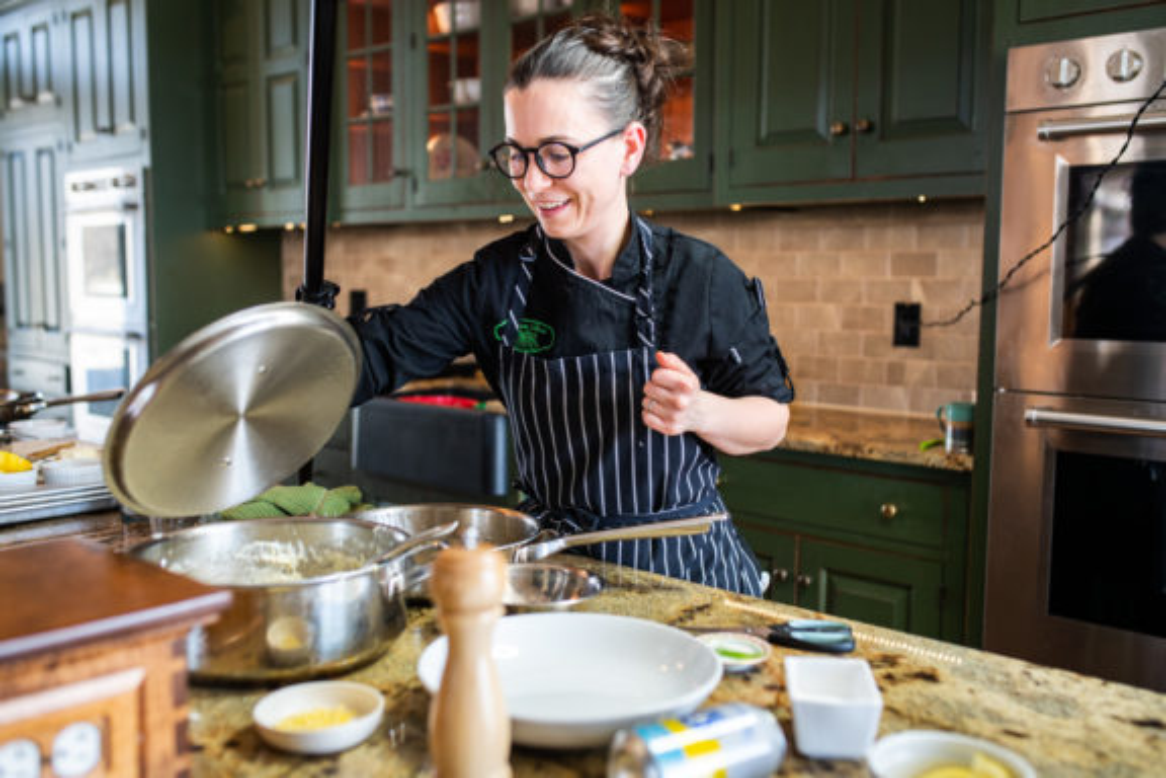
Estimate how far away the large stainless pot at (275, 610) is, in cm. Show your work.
Edges: (129, 552), (437, 544)
Physical size: about 29.9 cm
Size in pixels = sqrt((437 - 129)^2 + (552 - 544)^2) = 308 px
Focal length: about 980 px
Distance from the camera = focal length * physical size / size in pixels = 980 * 29.9 / 308 = 95.1 cm
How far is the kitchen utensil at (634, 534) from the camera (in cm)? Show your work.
Edges: (513, 554), (728, 519)
Physical size: about 27.4 cm
Size in pixels = sqrt((728 - 513)^2 + (554 - 519)^2) = 218 px
Distance from the camera = focal length * physical size / size in pixels = 980 * 27.4 / 218 = 123.2 cm
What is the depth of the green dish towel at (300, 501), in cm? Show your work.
Edges: (228, 510), (362, 505)
Physical size: about 19.7 cm
Size in pixels = sqrt((362 - 228)^2 + (510 - 505)^2) = 134 px
Distance from the camera = focal length * physical size / size in pixels = 980 * 19.7 / 134 = 144.1 cm
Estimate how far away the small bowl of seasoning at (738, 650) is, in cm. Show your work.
Edges: (706, 645), (770, 645)
Physical size: about 6.9 cm
Size in pixels = 770 - 706 = 64 px
Distance from the camera = focal length * physical size / size in pixels = 980 * 6.9 / 64 = 105.7 cm
